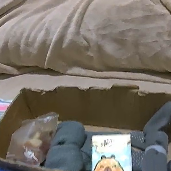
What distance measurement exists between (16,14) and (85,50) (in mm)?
284

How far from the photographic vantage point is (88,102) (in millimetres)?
278

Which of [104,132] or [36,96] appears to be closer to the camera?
[104,132]

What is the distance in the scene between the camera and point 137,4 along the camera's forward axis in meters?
0.40

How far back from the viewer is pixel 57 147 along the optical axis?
23.4 cm

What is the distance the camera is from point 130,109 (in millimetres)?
258

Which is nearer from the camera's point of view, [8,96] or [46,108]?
[46,108]

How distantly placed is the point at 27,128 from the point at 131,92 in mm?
139

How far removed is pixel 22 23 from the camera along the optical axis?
50.9 cm

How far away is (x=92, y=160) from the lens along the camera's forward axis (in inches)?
8.55

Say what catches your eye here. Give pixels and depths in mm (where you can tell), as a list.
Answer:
- rumpled tan blanket (137, 20): 400 mm
- clear snack bag (33, 141)
- cartoon tissue pack (110, 162): 204 mm

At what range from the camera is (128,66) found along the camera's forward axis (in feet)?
1.45

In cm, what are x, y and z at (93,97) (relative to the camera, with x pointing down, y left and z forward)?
(1.7, -1.1, 27.1)

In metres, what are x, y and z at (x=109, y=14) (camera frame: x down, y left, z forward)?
(-0.160, -0.051, 0.424)

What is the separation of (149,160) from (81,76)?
1.040ft

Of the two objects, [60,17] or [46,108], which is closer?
[46,108]

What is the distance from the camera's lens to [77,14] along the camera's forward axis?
1.482ft

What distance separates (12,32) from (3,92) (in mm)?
162
